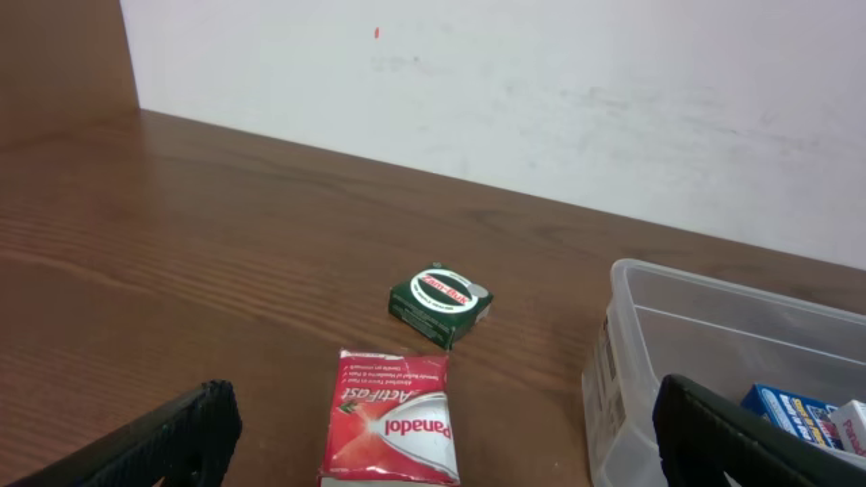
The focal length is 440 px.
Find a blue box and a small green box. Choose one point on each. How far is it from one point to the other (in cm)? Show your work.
Blue box: pixel (799, 413), depth: about 29.5 cm
Small green box: pixel (440, 303), depth: about 34.3 cm
Offset across the image: about 25.2 cm
Depth offset = 34.3 - 29.5 = 4.8 cm
Straight-line distance = sqrt(offset across the image^2 + depth offset^2) = sqrt(25.2^2 + 4.8^2) = 25.7 cm
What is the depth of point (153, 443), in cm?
6.9
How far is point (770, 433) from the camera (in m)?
0.07
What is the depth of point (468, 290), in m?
0.36
